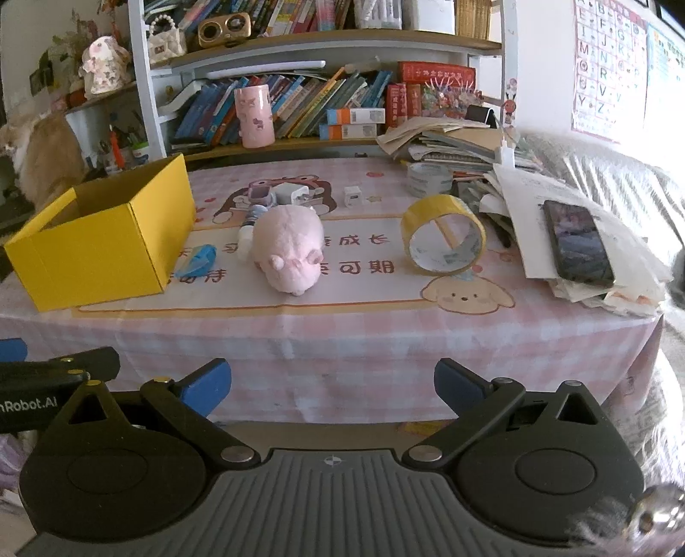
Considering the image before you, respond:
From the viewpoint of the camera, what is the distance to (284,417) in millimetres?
382

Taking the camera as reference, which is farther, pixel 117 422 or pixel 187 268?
pixel 187 268

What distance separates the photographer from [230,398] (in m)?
0.356

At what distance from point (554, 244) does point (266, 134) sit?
70.0 cm

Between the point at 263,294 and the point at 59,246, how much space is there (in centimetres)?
26.9

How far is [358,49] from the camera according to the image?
29.13 inches

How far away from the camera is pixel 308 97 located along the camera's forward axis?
0.753 meters

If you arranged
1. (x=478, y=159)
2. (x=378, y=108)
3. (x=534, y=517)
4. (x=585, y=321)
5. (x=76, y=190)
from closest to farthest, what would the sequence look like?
(x=534, y=517) < (x=585, y=321) < (x=76, y=190) < (x=478, y=159) < (x=378, y=108)

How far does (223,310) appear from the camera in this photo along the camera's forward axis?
323 millimetres

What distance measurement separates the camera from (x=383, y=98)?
2.450 ft

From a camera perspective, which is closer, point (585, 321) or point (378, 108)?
point (585, 321)

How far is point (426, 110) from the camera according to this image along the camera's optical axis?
70.9 centimetres

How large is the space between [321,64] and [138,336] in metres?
0.755

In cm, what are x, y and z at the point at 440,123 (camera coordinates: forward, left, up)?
(58.6, -23.1, 34.0)

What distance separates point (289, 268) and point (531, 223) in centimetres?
31.3

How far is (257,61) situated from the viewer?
759 mm

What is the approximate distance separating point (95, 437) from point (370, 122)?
83.5cm

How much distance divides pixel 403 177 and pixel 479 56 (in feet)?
2.075

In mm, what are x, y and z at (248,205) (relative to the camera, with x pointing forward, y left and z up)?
(544, 146, 140)

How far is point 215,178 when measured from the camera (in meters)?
0.707

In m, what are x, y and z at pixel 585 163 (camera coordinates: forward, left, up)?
(0.754, -0.845, 0.400)

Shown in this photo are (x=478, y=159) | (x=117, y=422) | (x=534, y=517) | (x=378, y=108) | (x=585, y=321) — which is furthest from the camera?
(x=378, y=108)

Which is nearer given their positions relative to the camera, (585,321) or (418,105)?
(585,321)
